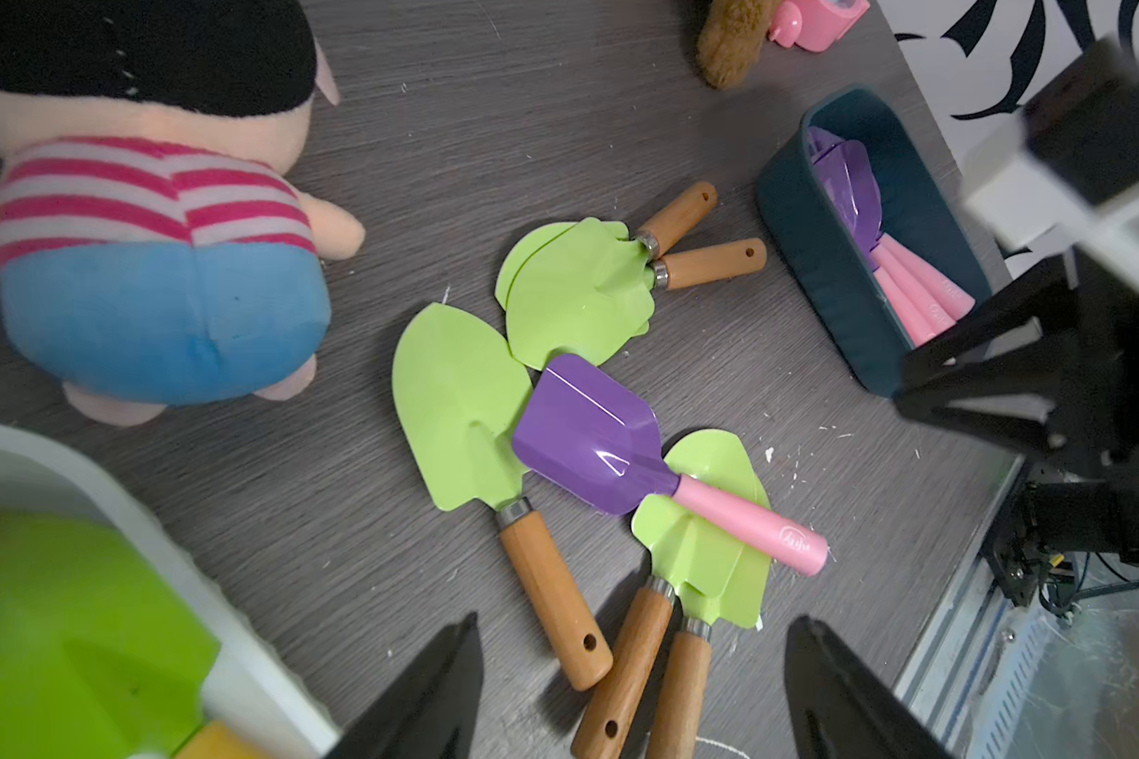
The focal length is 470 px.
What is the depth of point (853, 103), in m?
0.395
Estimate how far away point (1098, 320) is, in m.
0.170
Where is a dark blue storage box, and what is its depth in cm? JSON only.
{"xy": [820, 252], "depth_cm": 35.7}
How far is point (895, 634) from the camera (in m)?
0.363
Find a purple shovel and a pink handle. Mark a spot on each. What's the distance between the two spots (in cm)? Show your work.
Purple shovel: at (587, 433), depth ≈ 26.6 cm
Pink handle: at (755, 525), depth ≈ 28.0 cm
Offset in the image plane ≈ 11.2 cm
Depth offset = 28.0 − 26.6 = 1.4 cm
Straight-line distance = √(offset in the image plane² + depth offset²) = √(11.2² + 1.4²) = 11.3 cm
